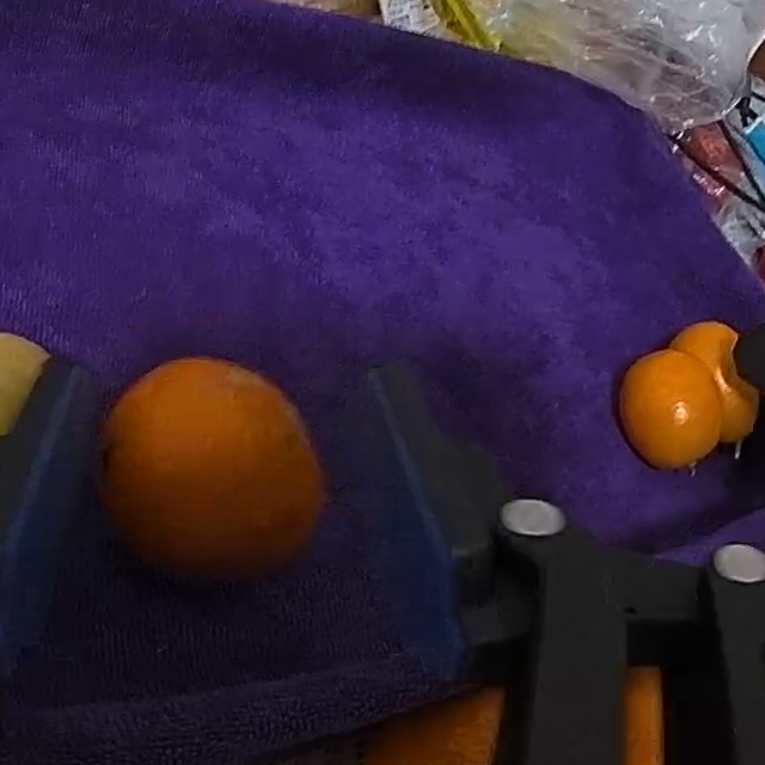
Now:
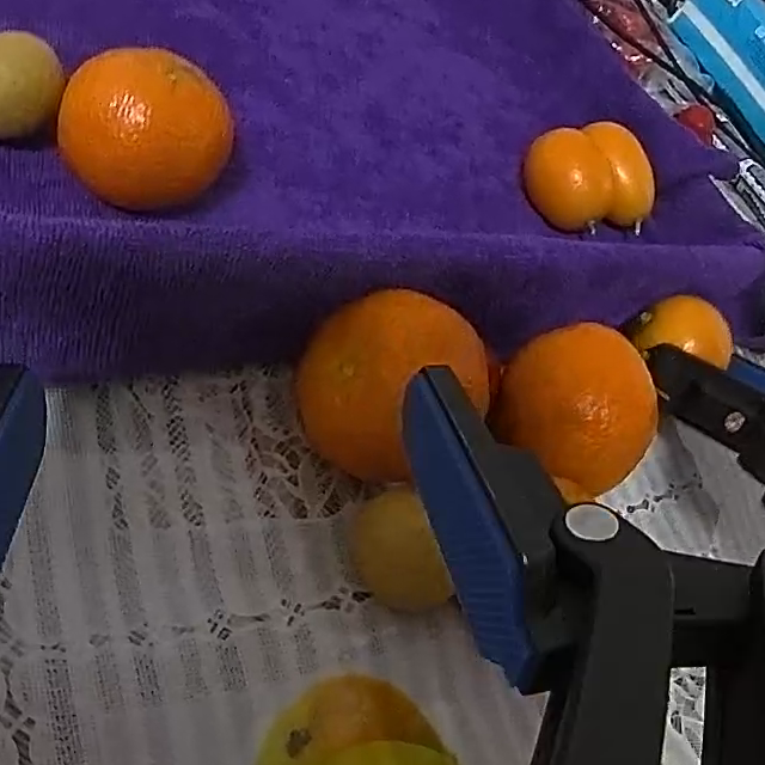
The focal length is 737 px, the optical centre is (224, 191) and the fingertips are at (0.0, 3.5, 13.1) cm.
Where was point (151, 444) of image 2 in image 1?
out of view
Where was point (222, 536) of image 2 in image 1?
out of view
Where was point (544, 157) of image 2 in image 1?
[644, 388]
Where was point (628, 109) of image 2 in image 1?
[727, 290]
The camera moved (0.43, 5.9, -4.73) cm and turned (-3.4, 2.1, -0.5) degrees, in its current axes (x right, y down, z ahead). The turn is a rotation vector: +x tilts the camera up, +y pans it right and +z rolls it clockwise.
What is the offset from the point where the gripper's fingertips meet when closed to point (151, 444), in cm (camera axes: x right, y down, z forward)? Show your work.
In image 1: out of view, so can't triangulate
Depth ≈ 14.3 cm
Right of the camera ≈ -1.5 cm
Down from the camera ≈ 5.1 cm
From the fingertips = (right, down, depth) - fingertips = (-1.5, 5.1, 14.3) - (0.0, 3.5, 13.1) = (-1.5, 1.6, 1.2) cm
If I closed now, would that point be between the fingertips? no
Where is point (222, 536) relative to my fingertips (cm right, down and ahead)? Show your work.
In image 1: out of view, so can't triangulate
Depth ≈ 13.3 cm
Right of the camera ≈ 0.0 cm
Down from the camera ≈ 6.7 cm
From the fingertips = (right, down, depth) - fingertips = (0.0, 6.7, 13.3) - (0.0, 3.5, 13.1) = (0.0, 3.2, 0.2) cm
If I closed now, would that point be between the fingertips? no
